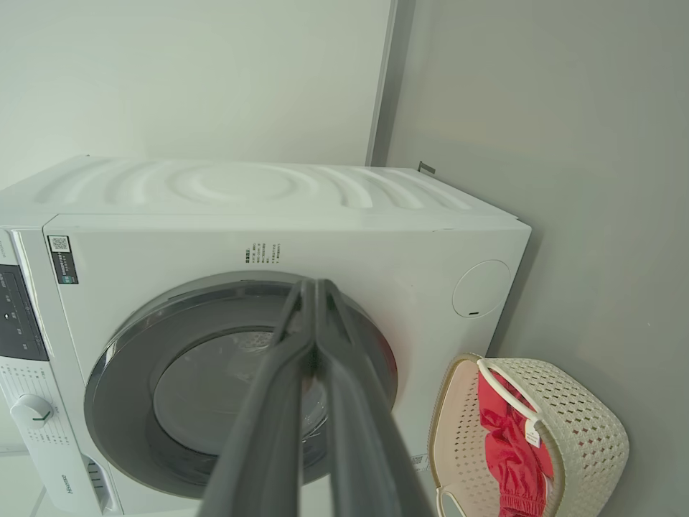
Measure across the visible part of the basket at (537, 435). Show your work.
Real size ≈ 26.8 cm
Edge pixels: (429, 435), (626, 435)
Apparent size = 626 - 429 = 197 px
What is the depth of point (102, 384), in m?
0.399
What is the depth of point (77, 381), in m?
0.442
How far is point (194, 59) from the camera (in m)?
0.799
